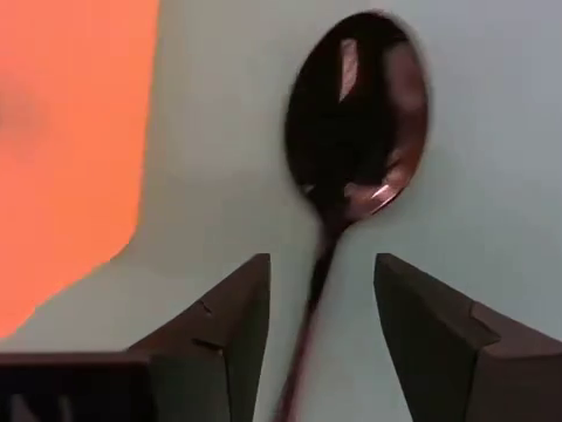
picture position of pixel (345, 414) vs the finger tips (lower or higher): lower
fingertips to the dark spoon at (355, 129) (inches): right by 0.3; up by 1.5; forward by 1.2
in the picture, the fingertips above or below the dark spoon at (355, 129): below
